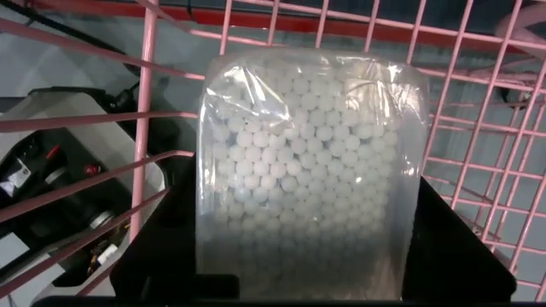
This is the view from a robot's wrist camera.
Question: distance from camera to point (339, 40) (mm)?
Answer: 682 millimetres

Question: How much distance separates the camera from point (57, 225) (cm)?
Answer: 62.8 centimetres

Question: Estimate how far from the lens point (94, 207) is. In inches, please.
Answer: 26.3 inches

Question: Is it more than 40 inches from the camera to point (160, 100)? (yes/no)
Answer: no

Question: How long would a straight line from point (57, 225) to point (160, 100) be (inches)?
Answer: 16.2 inches

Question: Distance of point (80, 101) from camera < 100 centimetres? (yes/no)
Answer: yes

